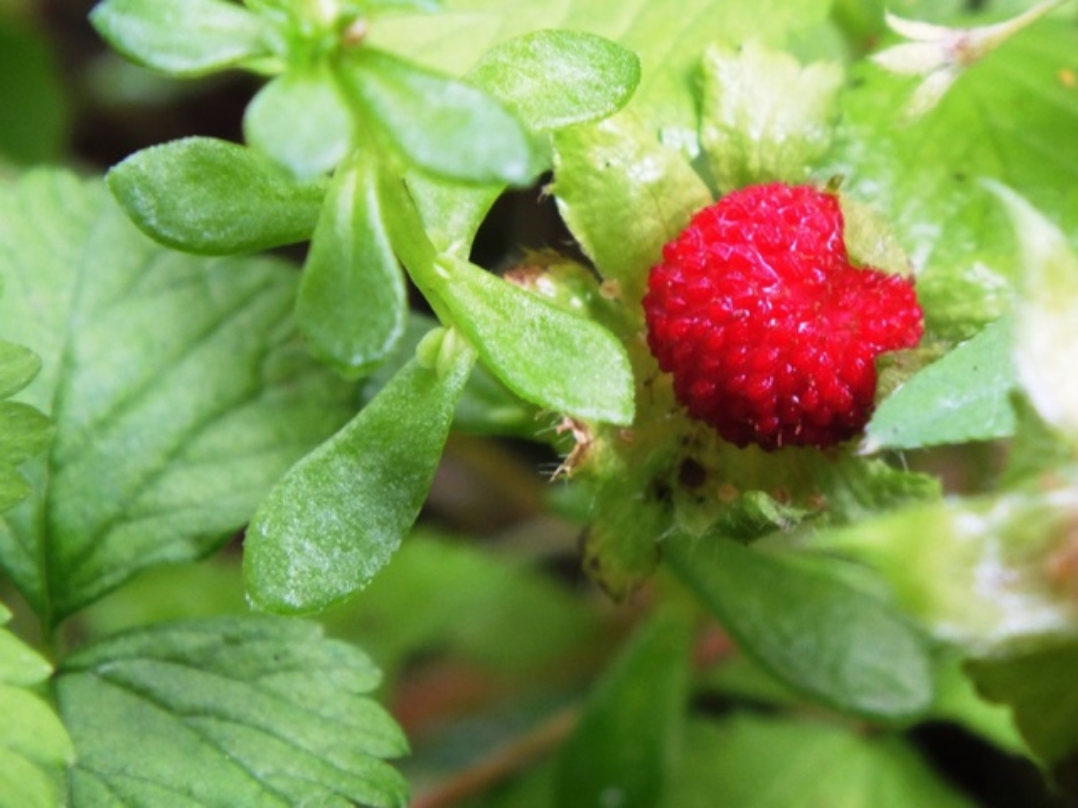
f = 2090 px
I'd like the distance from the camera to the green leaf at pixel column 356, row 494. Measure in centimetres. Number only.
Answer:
8.2
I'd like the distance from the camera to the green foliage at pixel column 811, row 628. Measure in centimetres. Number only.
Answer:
10.1
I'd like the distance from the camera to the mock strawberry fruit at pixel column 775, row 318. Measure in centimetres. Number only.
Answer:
8.2
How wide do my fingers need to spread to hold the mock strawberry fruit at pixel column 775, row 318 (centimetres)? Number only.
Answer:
1.1
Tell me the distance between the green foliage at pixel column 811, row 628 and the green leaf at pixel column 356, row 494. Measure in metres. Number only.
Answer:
0.029
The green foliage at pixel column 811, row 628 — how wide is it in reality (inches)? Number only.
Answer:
0.2
